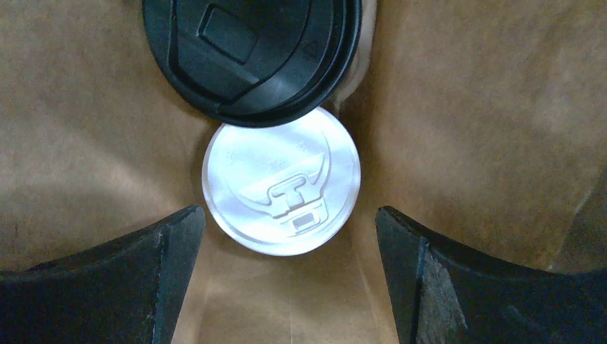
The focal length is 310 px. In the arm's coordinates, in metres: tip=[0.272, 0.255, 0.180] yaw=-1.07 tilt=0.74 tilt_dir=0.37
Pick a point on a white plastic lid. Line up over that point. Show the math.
White plastic lid: pixel (281, 171)
Where the gripper would land: (282, 195)
Error right in the image ≈ 0.000 m
Error up in the image ≈ 0.014 m
Image right, in the arm's axes = (cos(yaw), sin(yaw)) = (cos(-1.07), sin(-1.07)) = (0.480, -0.877)
Image up, in the arm's axes = (-sin(yaw), cos(yaw)) = (0.877, 0.480)
Move = error right × image right + error up × image up = 0.000 × (0.480, -0.877) + 0.014 × (0.877, 0.480) = (0.012, 0.007) m
New position = tip + move = (0.272, 0.255) + (0.012, 0.007) = (0.284, 0.262) m
Length of the move = √(0.012² + 0.007²) = 0.014 m
Lined up already (within 0.02 m)? 0.014 < 0.02, so yes
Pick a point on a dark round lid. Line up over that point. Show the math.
Dark round lid: pixel (220, 46)
Where the gripper would land: (282, 195)
Error right in the image ≈ -0.031 m
Error up in the image ≈ 0.080 m
Image right, in the arm's axes = (cos(yaw), sin(yaw)) = (cos(-1.07), sin(-1.07)) = (0.480, -0.877)
Image up, in the arm's axes = (-sin(yaw), cos(yaw)) = (0.877, 0.480)
Move = error right × image right + error up × image up = -0.031 × (0.480, -0.877) + 0.080 × (0.877, 0.480) = (0.055, 0.066) m
New position = tip + move = (0.272, 0.255) + (0.055, 0.066) = (0.327, 0.321) m
Length of the move = √(0.055² + 0.066²) = 0.086 m
Lined up already (within 0.02 m)? 0.086 ≥ 0.02, so no
